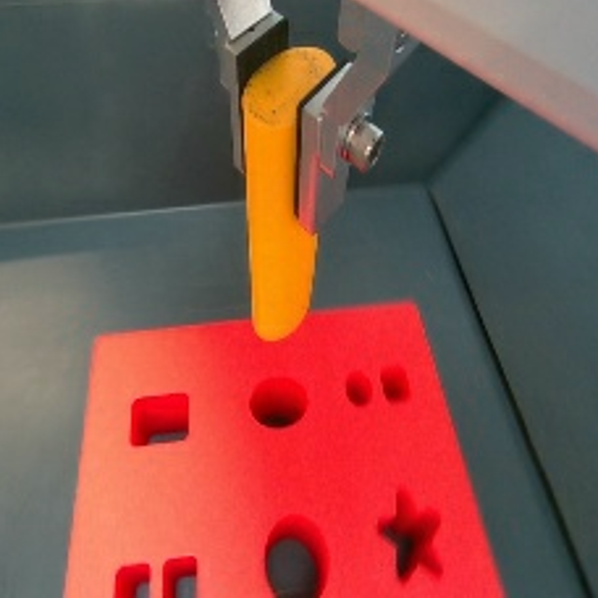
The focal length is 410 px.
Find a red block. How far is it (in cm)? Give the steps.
Position in the image: (205, 447)
Edges: (82, 451), (460, 451)
Size in pixels = 460 - 82 = 378 px
Physical size ≈ 22.9 cm
Depth = focal length × physical size / size in pixels = 410 × 22.9 / 378 = 24.8 cm
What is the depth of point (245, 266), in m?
0.37
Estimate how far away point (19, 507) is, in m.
0.27
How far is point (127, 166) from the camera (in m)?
0.37
